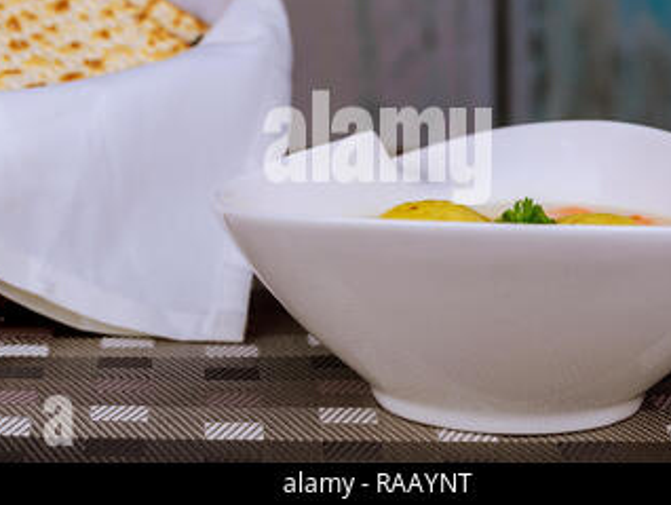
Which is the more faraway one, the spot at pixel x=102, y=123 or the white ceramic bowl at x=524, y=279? the spot at pixel x=102, y=123
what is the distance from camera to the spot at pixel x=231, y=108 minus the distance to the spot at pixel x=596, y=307 21.8 centimetres
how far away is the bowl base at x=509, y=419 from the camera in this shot 58.7 centimetres
